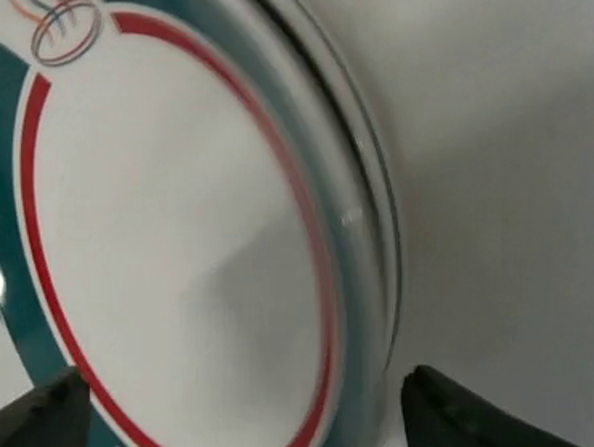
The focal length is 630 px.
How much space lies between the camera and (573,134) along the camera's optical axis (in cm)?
15.2

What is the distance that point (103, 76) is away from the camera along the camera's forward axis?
8.77 inches

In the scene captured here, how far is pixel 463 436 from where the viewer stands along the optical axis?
0.105m

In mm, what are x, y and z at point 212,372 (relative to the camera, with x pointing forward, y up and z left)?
(230, -55, 31)

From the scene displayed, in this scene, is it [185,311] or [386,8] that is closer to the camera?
[386,8]

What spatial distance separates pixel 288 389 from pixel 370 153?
8.5cm

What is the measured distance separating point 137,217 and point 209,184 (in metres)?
0.040

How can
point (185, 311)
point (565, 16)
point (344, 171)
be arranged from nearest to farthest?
point (565, 16)
point (344, 171)
point (185, 311)

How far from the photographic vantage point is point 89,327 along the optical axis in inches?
10.08

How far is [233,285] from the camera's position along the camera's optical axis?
0.215 meters

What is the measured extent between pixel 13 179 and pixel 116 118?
0.182ft

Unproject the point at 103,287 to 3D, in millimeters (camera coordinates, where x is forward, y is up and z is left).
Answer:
(251, -26, 79)

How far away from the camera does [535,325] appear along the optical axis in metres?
0.169

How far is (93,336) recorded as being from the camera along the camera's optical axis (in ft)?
0.838

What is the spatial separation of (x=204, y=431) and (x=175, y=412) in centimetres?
1.5

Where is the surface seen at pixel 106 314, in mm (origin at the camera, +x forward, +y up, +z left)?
(253, -37, 78)

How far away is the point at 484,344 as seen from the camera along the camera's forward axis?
17.9cm

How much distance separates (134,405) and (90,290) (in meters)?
0.051

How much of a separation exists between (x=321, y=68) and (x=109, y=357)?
0.151 metres

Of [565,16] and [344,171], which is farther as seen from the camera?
[344,171]

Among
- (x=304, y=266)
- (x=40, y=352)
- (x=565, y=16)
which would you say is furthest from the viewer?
(x=40, y=352)

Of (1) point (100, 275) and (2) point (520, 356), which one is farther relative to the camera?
(1) point (100, 275)

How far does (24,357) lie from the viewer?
0.848ft
